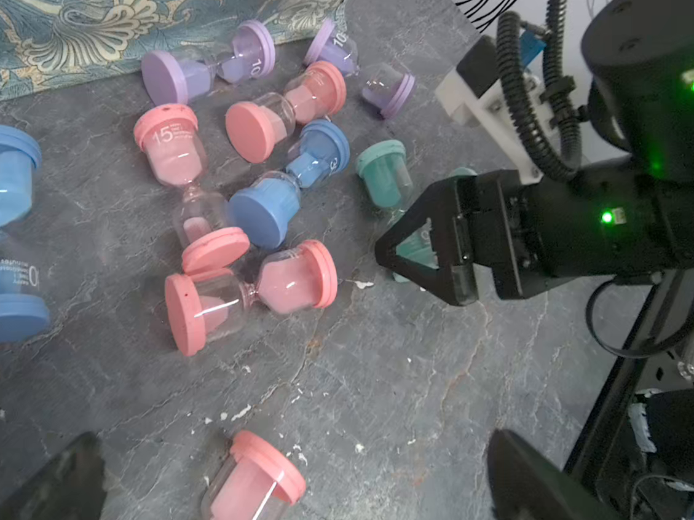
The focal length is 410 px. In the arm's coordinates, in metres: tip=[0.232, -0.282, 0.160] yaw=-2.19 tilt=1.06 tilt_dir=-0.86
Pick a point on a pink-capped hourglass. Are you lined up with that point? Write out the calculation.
Pink-capped hourglass: pixel (257, 482)
Spot straight below the gripper: (176, 462)
Error right in the picture ≈ 0.034 m
Error up in the picture ≈ -0.009 m
Picture right, in the arm's axes = (cos(yaw), sin(yaw)) = (cos(-2.19), sin(-2.19)) = (-0.580, -0.814)
Picture up, in the arm's axes = (-sin(yaw), cos(yaw)) = (0.814, -0.580)
Move = error right * picture right + error up * picture up = 0.034 * (-0.580, -0.814) + (-0.009) * (0.814, -0.580) = (-0.027, -0.022) m
Target = tip + move = (0.232, -0.282) + (-0.027, -0.022) = (0.205, -0.304) m
Length of the move = sqrt((-0.027)^2 + (-0.022)^2) = 0.035 m
Lined up (within 0.02 m)? 0.035 >= 0.02, so no
